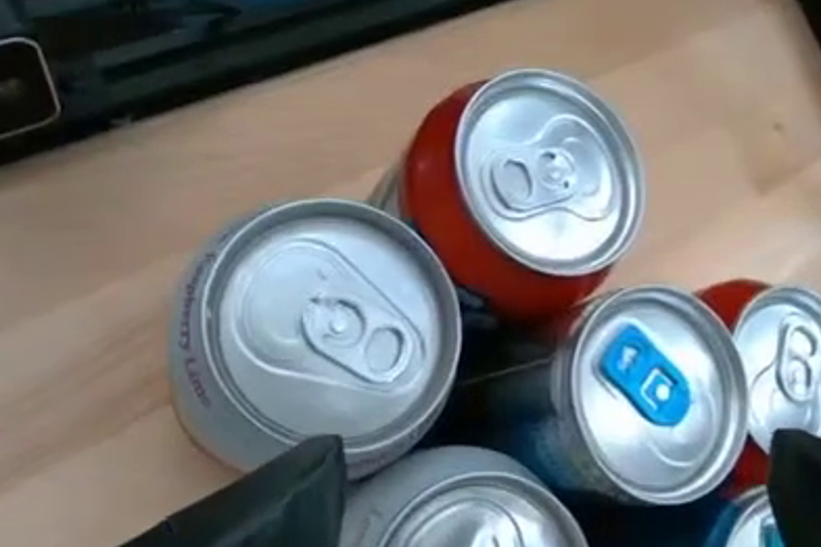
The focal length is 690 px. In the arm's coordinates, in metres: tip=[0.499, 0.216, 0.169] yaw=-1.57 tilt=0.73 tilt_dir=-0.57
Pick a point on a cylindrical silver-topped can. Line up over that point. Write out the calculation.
Cylindrical silver-topped can: pixel (314, 339)
Going straight down, the gripper lands at: (436, 492)
Error right in the picture ≈ -0.028 m
Error up in the picture ≈ 0.031 m
Picture right, in the arm's axes = (cos(yaw), sin(yaw)) = (cos(-1.57), sin(-1.57)) = (0.001, -1.000)
Picture up, in the arm's axes = (-sin(yaw), cos(yaw)) = (1.000, 0.001)
Move = error right * picture right + error up * picture up = -0.028 * (0.001, -1.000) + 0.031 * (1.000, 0.001) = (0.031, 0.028) m
Goal = tip + move = (0.499, 0.216) + (0.031, 0.028) = (0.530, 0.244) m
Length of the move = sqrt(0.031^2 + 0.028^2) = 0.042 m
Already lined up (within 0.02 m)? 0.042 >= 0.02, so no
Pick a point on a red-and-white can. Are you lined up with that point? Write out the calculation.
Red-and-white can: pixel (514, 184)
Going straight down, the gripper lands at: (436, 492)
Error right in the picture ≈ 0.018 m
Error up in the picture ≈ 0.076 m
Picture right, in the arm's axes = (cos(yaw), sin(yaw)) = (cos(-1.57), sin(-1.57)) = (0.001, -1.000)
Picture up, in the arm's axes = (-sin(yaw), cos(yaw)) = (1.000, 0.001)
Move = error right * picture right + error up * picture up = 0.018 * (0.001, -1.000) + 0.076 * (1.000, 0.001) = (0.076, -0.018) m
Goal = tip + move = (0.499, 0.216) + (0.076, -0.018) = (0.575, 0.198) m
Length of the move = sqrt(0.076^2 + (-0.018)^2) = 0.078 m
Lined up (within 0.02 m)? 0.078 >= 0.02, so no
